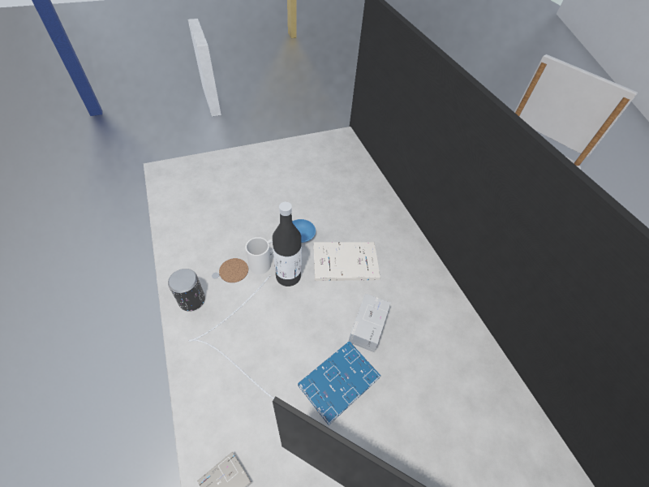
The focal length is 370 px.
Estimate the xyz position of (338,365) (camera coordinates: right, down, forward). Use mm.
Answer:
(36, 307, 923)

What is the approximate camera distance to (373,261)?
44.62 inches

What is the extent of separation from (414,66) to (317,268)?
64.8cm

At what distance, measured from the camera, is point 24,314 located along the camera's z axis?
1.69 m

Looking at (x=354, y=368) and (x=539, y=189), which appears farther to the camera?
(x=354, y=368)

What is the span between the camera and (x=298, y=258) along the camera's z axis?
100.1 centimetres

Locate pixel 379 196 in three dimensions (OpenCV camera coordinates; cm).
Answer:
(19.9, -16.9, 133.2)

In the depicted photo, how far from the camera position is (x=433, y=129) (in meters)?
1.04

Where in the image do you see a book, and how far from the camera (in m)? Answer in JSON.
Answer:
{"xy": [338, 381], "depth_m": 0.898}

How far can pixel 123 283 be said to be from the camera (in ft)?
5.96

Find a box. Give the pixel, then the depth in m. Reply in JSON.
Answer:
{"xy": [369, 322], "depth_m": 0.961}

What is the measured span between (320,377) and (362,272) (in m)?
0.34

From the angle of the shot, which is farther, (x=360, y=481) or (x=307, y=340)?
(x=307, y=340)

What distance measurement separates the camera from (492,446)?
33.41 inches

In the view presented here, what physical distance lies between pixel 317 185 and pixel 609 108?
4.531ft

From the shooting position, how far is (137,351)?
1.61 metres

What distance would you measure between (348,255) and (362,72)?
27.90 inches

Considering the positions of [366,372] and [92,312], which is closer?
[366,372]

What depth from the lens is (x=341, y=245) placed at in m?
1.17
